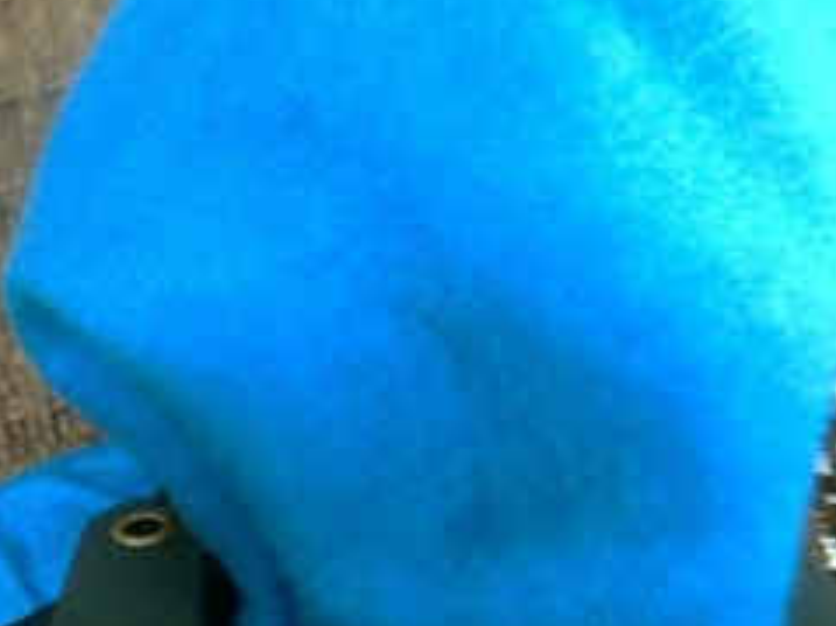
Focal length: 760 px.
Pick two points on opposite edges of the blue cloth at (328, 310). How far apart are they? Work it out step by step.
Physical size ≈ 7.4 cm
Edge pixels: (14, 239), (826, 424)
Apparent size = √((826 - 14)² + (424 - 239)²) = 833 px
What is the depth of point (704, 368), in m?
0.056
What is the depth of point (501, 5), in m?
0.060
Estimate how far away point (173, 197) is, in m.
0.069
